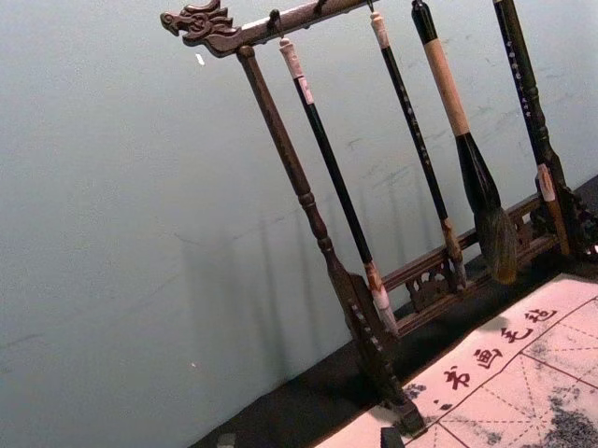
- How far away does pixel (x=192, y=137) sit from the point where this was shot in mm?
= 350
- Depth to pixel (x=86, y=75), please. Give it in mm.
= 314
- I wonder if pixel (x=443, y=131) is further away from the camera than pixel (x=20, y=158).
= Yes
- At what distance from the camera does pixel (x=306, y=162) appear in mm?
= 386
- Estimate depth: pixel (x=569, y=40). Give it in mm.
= 484
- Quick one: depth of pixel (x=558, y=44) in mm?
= 478
